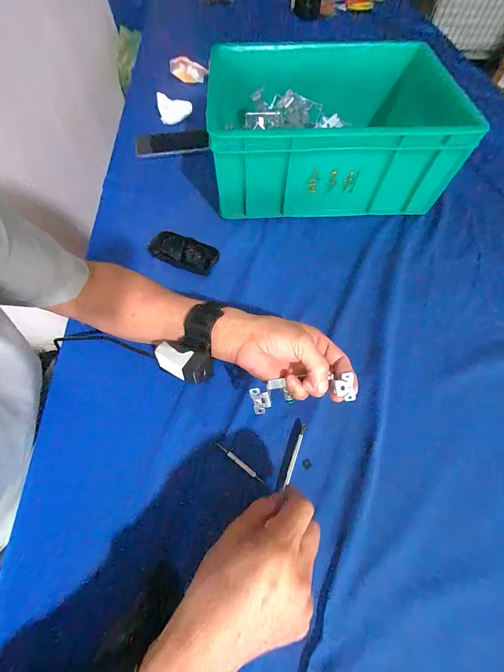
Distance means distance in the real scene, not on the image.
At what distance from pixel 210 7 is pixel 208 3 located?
1.5 centimetres

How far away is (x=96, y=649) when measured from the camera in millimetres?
231

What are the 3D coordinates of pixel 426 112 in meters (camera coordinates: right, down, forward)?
(0.369, -0.472, 0.562)

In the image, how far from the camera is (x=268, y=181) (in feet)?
1.438

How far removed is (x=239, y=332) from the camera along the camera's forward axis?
293mm

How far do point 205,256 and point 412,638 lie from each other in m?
0.515

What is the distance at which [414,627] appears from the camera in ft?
0.848

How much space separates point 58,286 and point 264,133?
33.0cm

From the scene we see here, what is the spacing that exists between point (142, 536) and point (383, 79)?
34.66 inches

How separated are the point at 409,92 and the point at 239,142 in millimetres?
442

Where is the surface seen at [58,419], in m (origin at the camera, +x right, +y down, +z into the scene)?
(-0.283, 0.122, 0.389)

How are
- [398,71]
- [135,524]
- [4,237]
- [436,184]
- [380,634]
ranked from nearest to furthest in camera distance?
[4,237] < [380,634] < [135,524] < [436,184] < [398,71]

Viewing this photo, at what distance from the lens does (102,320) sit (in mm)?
340

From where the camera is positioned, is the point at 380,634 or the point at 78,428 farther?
the point at 78,428

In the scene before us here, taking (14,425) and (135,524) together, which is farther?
(135,524)

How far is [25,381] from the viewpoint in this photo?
11.15 inches

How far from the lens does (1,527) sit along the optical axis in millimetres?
309

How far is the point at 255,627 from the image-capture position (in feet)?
0.589

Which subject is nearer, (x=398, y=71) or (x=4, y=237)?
(x=4, y=237)

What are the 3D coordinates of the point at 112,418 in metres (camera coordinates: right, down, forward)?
(-0.204, 0.121, 0.388)

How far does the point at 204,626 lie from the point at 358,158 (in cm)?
55.6

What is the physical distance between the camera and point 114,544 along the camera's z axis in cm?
30.2

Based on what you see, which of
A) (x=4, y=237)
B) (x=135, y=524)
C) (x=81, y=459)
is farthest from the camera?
(x=81, y=459)
